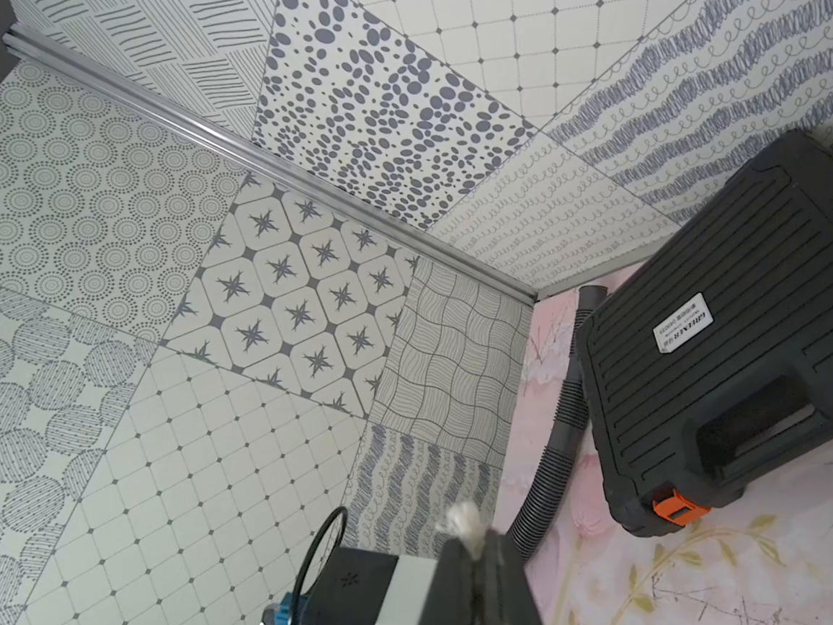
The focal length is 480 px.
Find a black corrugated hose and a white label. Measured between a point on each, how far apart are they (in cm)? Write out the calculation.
Black corrugated hose: at (529, 528), depth ≈ 70.7 cm
White label: at (692, 318), depth ≈ 53.5 cm
Offset across the image ≈ 33.6 cm
Depth offset = 70.7 - 53.5 = 17.2 cm
Straight-line distance = sqrt(offset across the image^2 + depth offset^2) = sqrt(33.6^2 + 17.2^2) = 37.7 cm
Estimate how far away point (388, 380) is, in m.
0.88
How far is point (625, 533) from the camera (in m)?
0.60
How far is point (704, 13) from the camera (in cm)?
44.9
